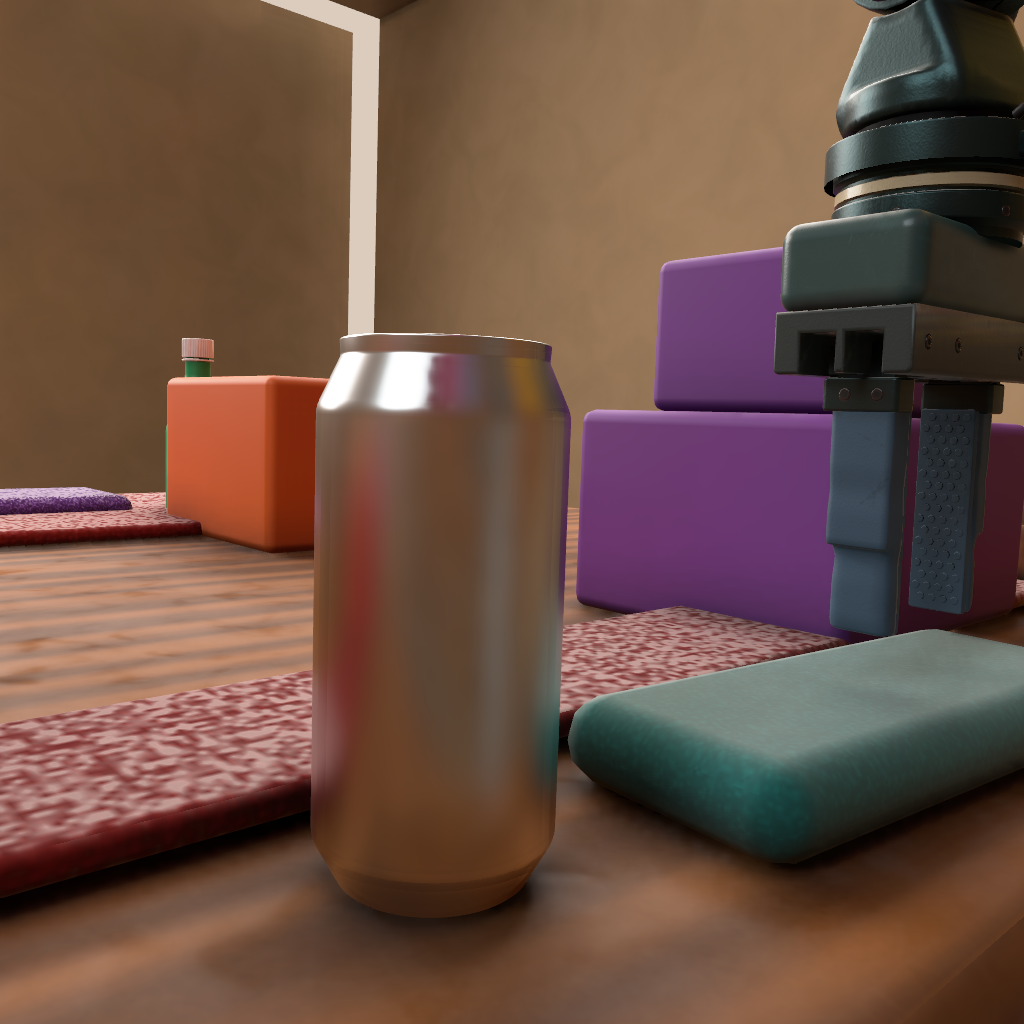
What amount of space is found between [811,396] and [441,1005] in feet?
1.27

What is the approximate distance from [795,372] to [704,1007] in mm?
192

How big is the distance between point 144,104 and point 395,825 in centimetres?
585.3

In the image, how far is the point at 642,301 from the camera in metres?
4.37

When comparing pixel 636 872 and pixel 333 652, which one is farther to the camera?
pixel 636 872

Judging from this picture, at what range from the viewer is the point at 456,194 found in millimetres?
5329

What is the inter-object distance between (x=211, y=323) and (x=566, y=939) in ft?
18.97

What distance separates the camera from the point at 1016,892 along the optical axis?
23.6 cm

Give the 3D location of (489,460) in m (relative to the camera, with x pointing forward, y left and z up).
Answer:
(0.199, 0.005, 0.011)

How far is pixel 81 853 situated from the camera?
0.22 meters

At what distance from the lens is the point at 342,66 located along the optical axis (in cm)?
599.3

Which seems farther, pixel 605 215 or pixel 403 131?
pixel 403 131

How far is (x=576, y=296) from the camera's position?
4.68 metres

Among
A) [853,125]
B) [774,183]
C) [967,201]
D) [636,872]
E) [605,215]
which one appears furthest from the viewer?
[605,215]

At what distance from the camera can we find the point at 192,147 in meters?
5.40

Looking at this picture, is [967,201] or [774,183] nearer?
[967,201]

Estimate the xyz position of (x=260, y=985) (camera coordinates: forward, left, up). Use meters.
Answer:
(0.187, 0.050, -0.093)

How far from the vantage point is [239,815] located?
0.24 metres

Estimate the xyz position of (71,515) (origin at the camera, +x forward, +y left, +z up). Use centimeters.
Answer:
(84.2, 39.2, -0.3)

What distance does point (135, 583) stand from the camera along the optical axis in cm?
60.5

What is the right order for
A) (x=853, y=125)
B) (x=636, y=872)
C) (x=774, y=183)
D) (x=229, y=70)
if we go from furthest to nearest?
(x=229, y=70) > (x=774, y=183) > (x=853, y=125) > (x=636, y=872)

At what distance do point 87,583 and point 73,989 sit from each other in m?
0.46

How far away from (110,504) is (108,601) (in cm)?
37.9
